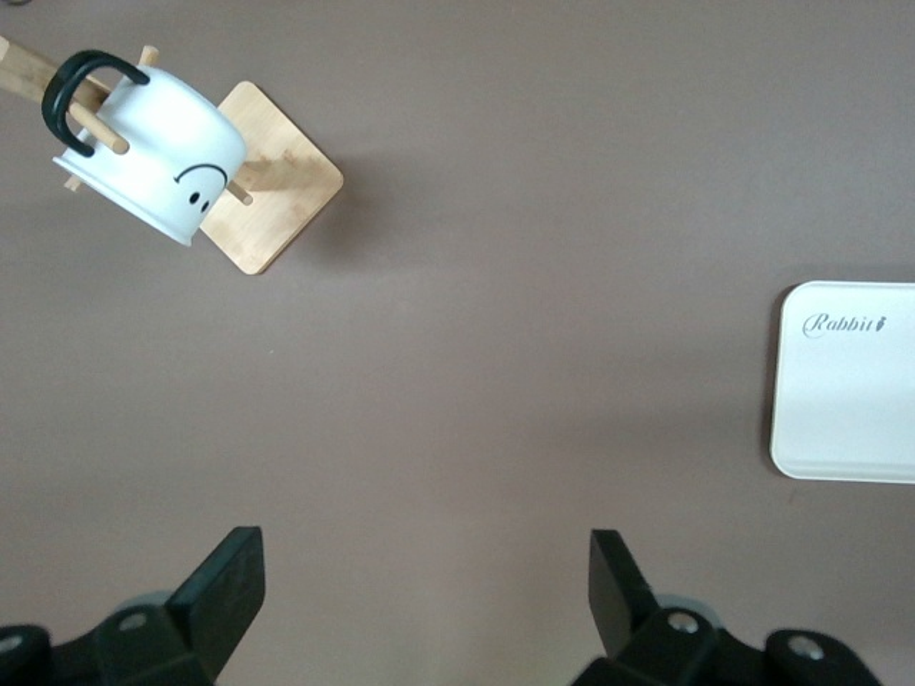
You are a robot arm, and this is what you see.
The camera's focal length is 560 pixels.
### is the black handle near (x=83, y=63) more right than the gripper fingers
no

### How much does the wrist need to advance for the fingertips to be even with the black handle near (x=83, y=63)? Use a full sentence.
Moving straight along its axis, the tool tip reaches the level of the black handle near (x=83, y=63) after 16.7 centimetres.

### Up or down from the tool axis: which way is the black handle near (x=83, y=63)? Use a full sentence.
In gripper coordinates, the vertical direction toward the black handle near (x=83, y=63) is up.

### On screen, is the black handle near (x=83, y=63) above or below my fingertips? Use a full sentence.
In the picture, the black handle near (x=83, y=63) is above the fingertips.

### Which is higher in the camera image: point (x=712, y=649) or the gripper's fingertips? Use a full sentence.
The gripper's fingertips are higher in the camera image.

